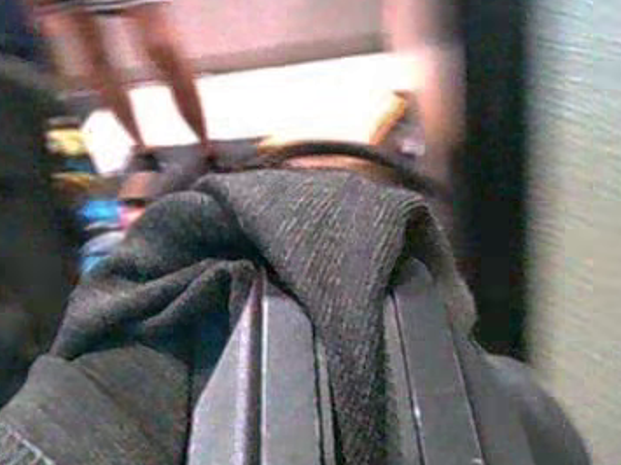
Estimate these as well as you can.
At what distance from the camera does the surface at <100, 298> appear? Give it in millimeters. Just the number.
110
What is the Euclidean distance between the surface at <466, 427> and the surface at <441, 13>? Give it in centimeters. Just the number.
26.5
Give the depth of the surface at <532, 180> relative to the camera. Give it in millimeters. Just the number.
323
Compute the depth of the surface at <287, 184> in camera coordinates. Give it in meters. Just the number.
0.104
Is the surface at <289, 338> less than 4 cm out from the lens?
No.
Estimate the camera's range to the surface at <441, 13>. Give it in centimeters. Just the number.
30.8
